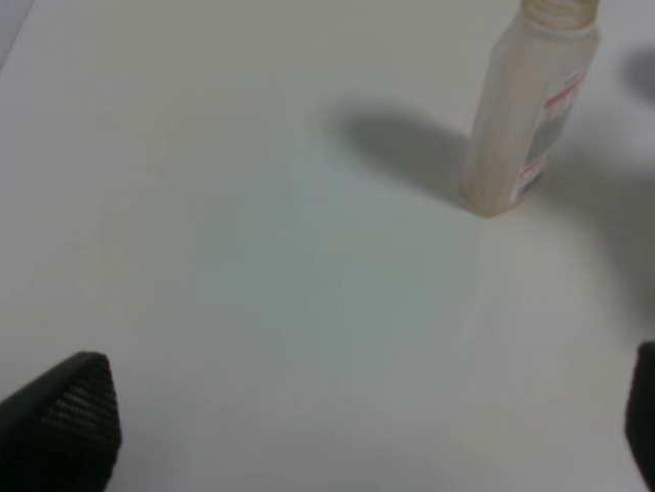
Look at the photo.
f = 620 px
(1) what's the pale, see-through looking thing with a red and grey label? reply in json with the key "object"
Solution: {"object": "bottle"}
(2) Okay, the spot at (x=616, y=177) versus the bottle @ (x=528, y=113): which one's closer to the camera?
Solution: the bottle @ (x=528, y=113)
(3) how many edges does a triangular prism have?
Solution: a triangular prism has nine edges.
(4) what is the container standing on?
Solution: a plain white surface
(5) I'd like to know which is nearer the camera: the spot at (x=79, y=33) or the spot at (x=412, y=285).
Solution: the spot at (x=412, y=285)
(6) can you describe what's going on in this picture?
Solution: a cloudy, pale bottle with a printed label stands on a mostly empty white surface, towards the upper right. soft shadows fall on either side of it. dark gripper fingers poke in at the lower left and right edges, and the shot is a bit blurry.
